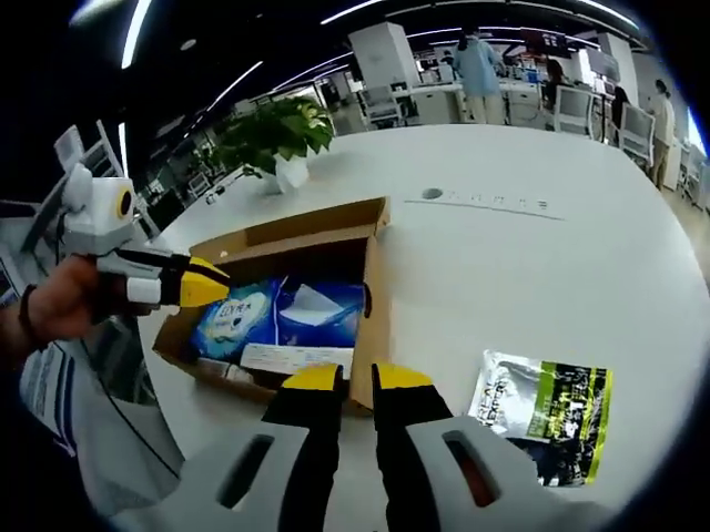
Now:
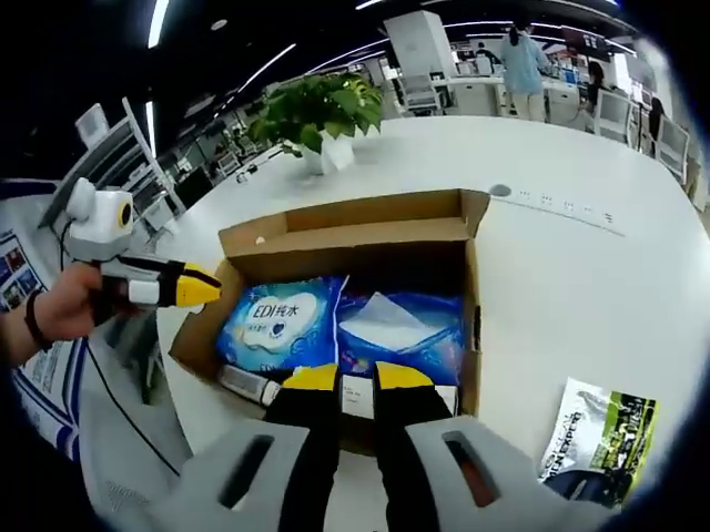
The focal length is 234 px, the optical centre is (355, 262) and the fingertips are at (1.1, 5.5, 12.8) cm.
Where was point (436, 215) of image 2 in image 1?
[360, 221]
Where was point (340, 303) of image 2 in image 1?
[279, 296]
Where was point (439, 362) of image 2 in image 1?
[345, 330]
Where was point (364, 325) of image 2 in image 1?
[297, 310]
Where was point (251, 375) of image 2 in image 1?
[218, 362]
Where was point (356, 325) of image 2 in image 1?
[292, 311]
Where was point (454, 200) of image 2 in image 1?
[375, 207]
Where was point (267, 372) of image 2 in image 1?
[229, 357]
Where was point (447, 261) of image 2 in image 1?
[356, 255]
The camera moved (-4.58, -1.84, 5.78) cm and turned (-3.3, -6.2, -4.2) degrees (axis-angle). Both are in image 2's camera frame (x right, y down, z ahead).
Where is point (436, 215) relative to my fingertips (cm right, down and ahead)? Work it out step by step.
Match in image 1: (360, 221)
Lens distortion: too large to triangulate
Depth ≈ 30.7 cm
Right of the camera ≈ 11.2 cm
Down from the camera ≈ -6.5 cm
Offset = (right, down, depth) - fingertips = (11.2, -6.5, 30.7) - (1.1, 5.5, 12.8) = (10.1, -12.0, 17.9) cm
Is that point where the fingertips would close? no
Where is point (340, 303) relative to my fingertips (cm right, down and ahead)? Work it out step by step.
Match in image 1: (279, 296)
Lens distortion: too large to triangulate
Depth ≈ 21.0 cm
Right of the camera = (x - centre x) · depth / focal length = (340 - 355) · 21.0 / 234 = -1.3 cm
Down from the camera = (y - centre y) · depth / focal length = (303 - 262) · 21.0 / 234 = 3.7 cm
Offset = (right, down, depth) - fingertips = (-1.3, 3.7, 21.0) - (1.1, 5.5, 12.8) = (-2.4, -1.8, 8.2) cm
Is that point where the fingertips would close? no
